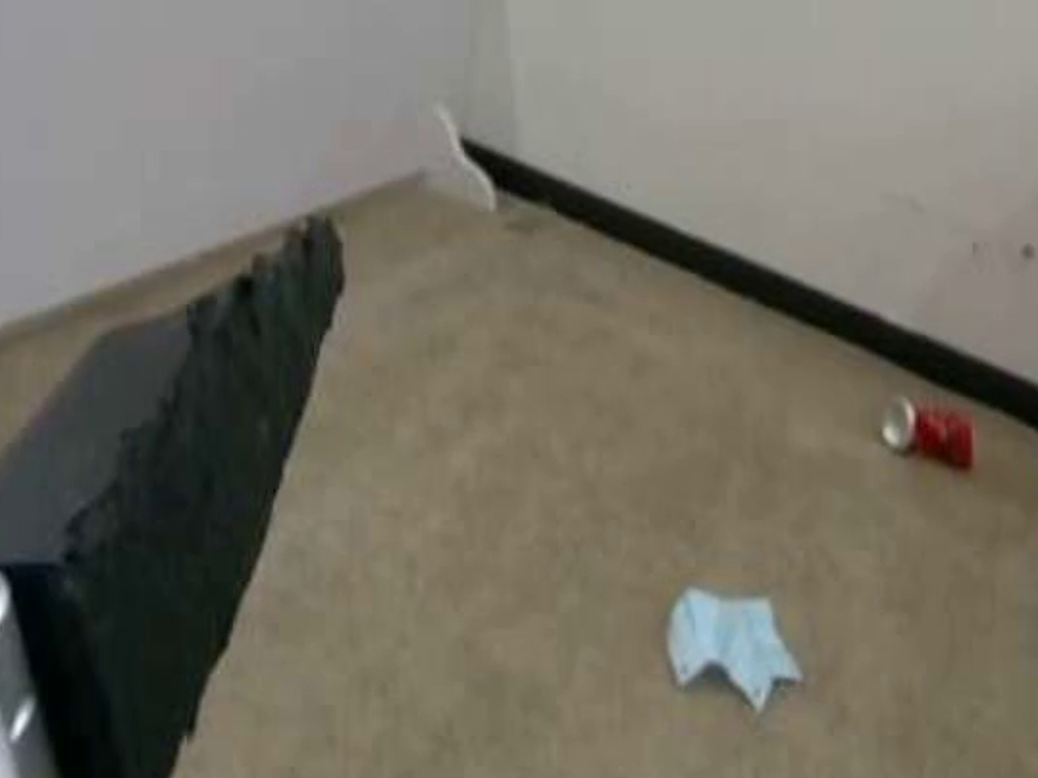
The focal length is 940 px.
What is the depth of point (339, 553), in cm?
80.6
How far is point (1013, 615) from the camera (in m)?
1.000
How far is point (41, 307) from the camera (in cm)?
93.1
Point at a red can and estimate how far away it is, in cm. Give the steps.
Pixel: (915, 428)
Opposite edges: (882, 420), (974, 442)
Size in pixels = √((974 - 882)² + (442 - 420)²) = 95 px
Physical size ≈ 12.3 cm
Distance from the camera = focal length × physical size / size in pixels = 940 × 12.3 / 95 = 121.7 cm
